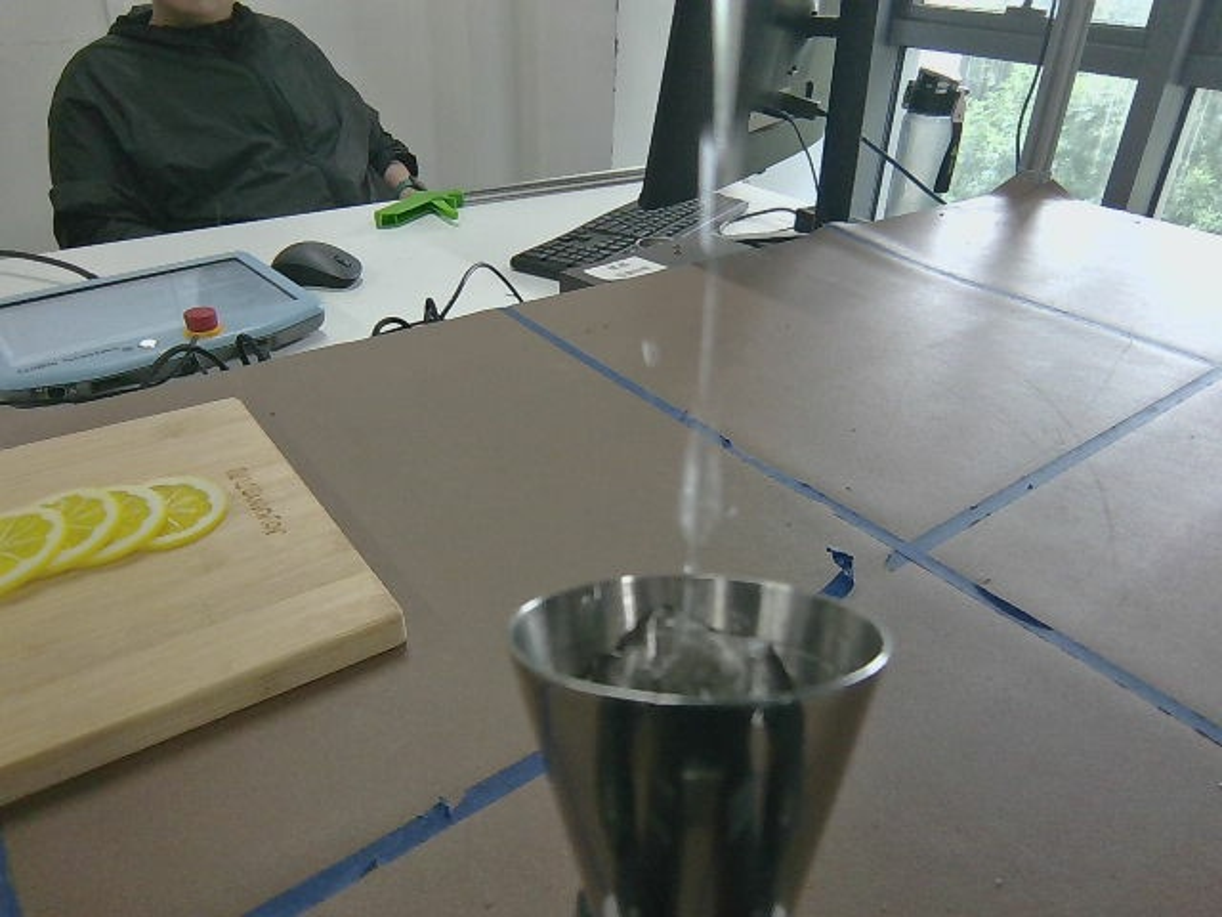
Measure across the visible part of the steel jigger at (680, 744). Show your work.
Actual size ≈ 4.9 cm
Edges: (539, 744), (854, 744)
Size in pixels = 854 - 539 = 315 px
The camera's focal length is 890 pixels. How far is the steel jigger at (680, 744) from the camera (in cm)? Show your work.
Distance from the camera = focal length × actual size / size in pixels = 890 × 4.9 / 315 = 13.8 cm
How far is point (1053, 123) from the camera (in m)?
1.089
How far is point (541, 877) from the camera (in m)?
0.291
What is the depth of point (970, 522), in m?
0.483
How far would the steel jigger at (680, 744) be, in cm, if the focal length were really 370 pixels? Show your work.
Distance from the camera = focal length × actual size / size in pixels = 370 × 4.9 / 315 = 5.8 cm
